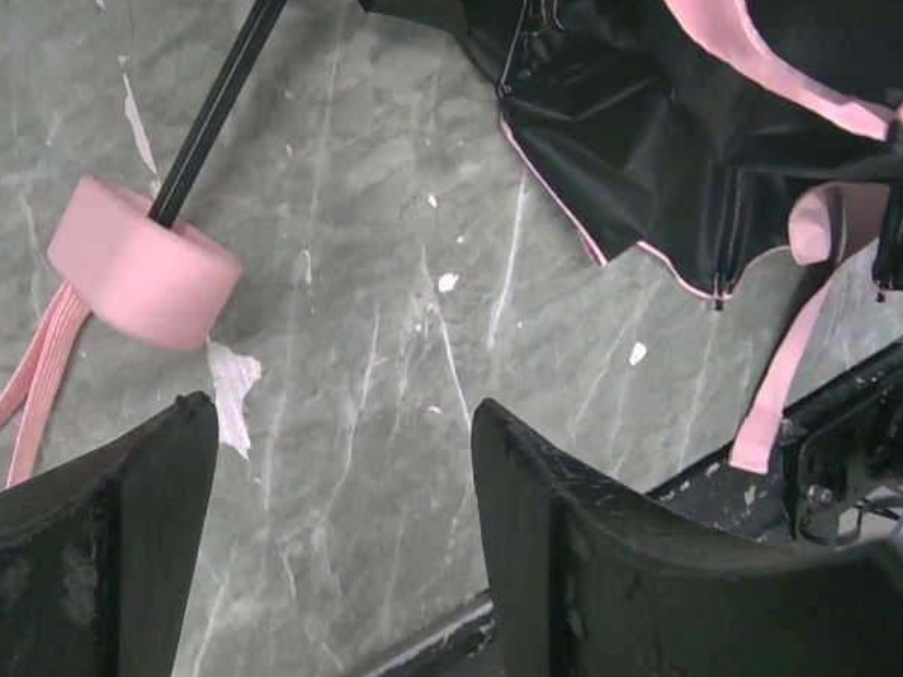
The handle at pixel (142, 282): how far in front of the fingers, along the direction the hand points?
1.0 cm
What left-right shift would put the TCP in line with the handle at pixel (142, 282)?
left by 4.0 cm
